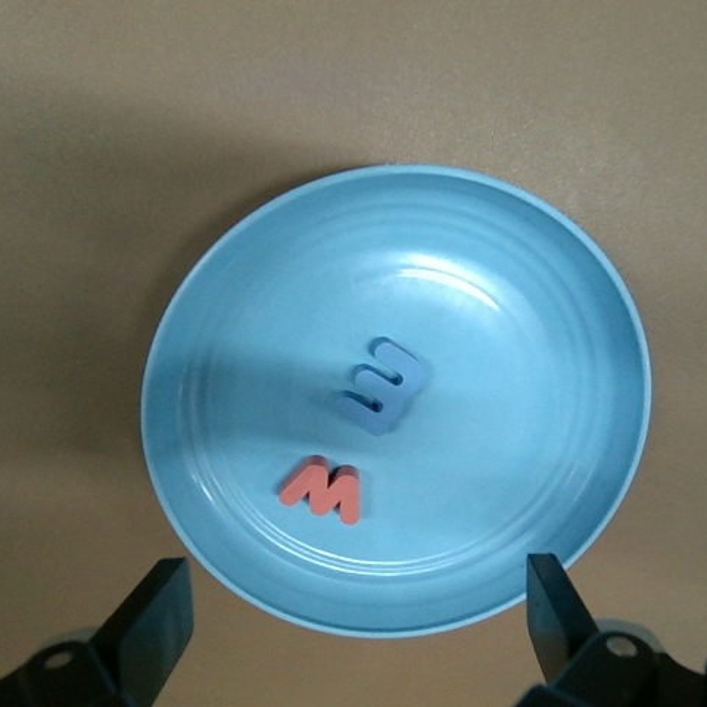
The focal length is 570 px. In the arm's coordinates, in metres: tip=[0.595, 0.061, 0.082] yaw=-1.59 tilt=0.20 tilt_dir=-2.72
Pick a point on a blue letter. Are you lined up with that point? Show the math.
Blue letter: at (383, 386)
Going straight down, the gripper lands at: (353, 441)
Error right in the picture ≈ 0.012 m
Error up in the picture ≈ 0.026 m
Picture right, in the arm's axes = (cos(yaw), sin(yaw)) = (cos(-1.59), sin(-1.59)) = (-0.019, -1.000)
Picture up, in the arm's axes = (-sin(yaw), cos(yaw)) = (1.000, -0.019)
Move = error right × picture right + error up × picture up = 0.012 × (-0.019, -1.000) + 0.026 × (1.000, -0.019) = (0.026, -0.012) m
Target = tip + move = (0.595, 0.061) + (0.026, -0.012) = (0.621, 0.049) m
Distance to move = √(0.026² + (-0.012)²) = 0.029 m
Lined up (within 0.02 m)? 0.029 ≥ 0.02, so no
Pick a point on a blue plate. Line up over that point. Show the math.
Blue plate: at (513, 326)
Going straight down, the gripper lands at: (353, 441)
Error right in the picture ≈ 0.067 m
Error up in the picture ≈ 0.047 m
Picture right, in the arm's axes = (cos(yaw), sin(yaw)) = (cos(-1.59), sin(-1.59)) = (-0.019, -1.000)
Picture up, in the arm's axes = (-sin(yaw), cos(yaw)) = (1.000, -0.019)
Move = error right × picture right + error up × picture up = 0.067 × (-0.019, -1.000) + 0.047 × (1.000, -0.019) = (0.046, -0.068) m
Target = tip + move = (0.595, 0.061) + (0.046, -0.068) = (0.641, -0.007) m
Distance to move = √(0.046² + (-0.068)²) = 0.082 m
Lined up to begin with (within 0.02 m)? 0.082 ≥ 0.02, so no
